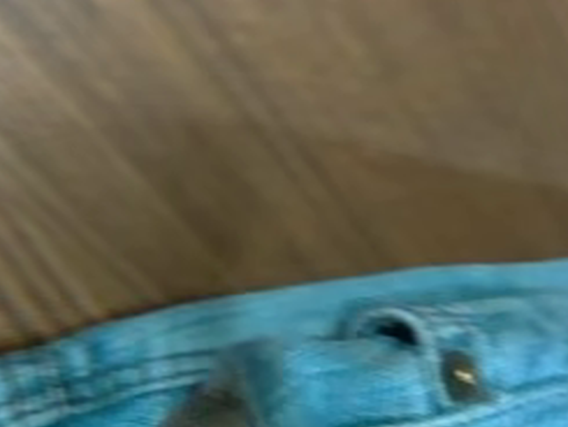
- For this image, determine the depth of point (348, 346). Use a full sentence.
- Point (348, 346) has a depth from the camera of 172 mm.
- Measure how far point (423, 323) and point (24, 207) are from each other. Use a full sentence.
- Measured point to point, point (423, 323) and point (24, 207) are 94 mm apart.
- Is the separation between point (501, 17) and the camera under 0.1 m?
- No
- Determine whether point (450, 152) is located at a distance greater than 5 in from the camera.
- Yes
